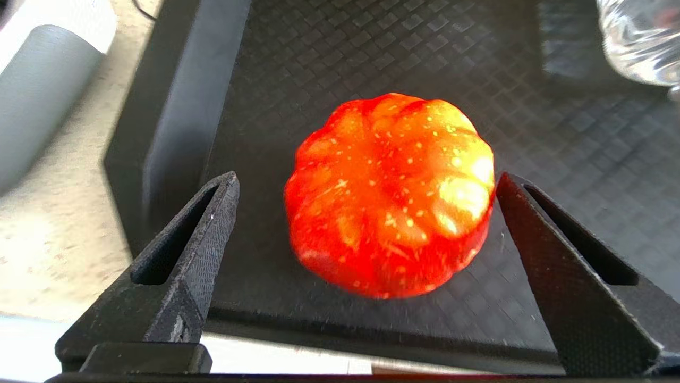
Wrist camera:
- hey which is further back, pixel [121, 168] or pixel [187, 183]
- pixel [187, 183]
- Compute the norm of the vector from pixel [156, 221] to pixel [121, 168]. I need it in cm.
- around 3.4 cm
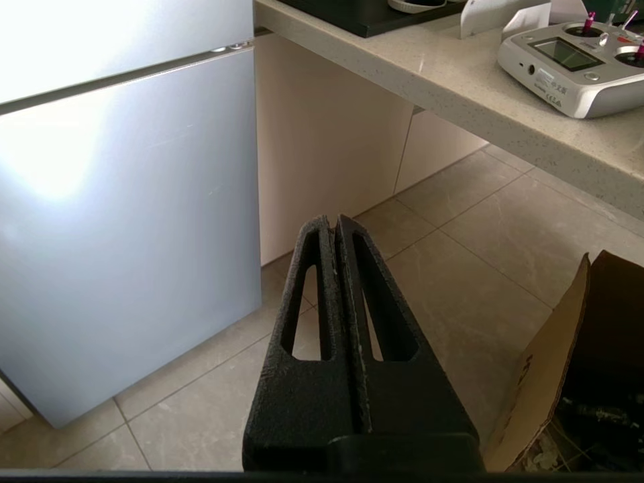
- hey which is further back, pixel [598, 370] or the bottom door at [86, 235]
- pixel [598, 370]
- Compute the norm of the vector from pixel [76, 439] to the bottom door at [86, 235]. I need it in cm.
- around 59.4 cm
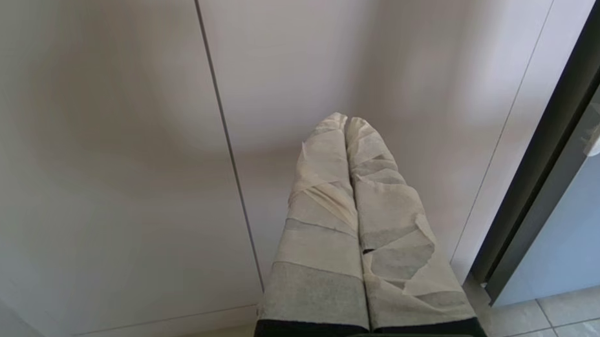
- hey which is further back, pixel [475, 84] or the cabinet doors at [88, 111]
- pixel [475, 84]
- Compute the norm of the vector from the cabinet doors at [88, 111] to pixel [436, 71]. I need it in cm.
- around 47.4 cm
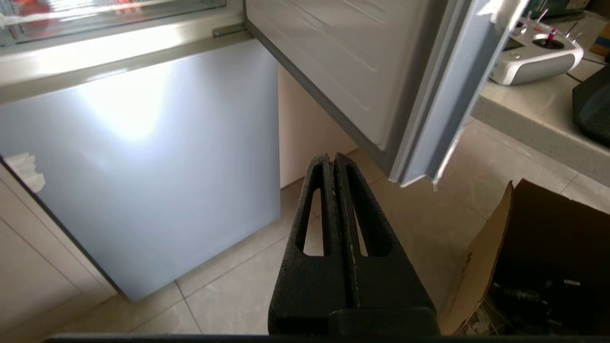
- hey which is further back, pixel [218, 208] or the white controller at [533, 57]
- pixel [218, 208]
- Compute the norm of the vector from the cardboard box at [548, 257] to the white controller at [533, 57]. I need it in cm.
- around 99.4 cm
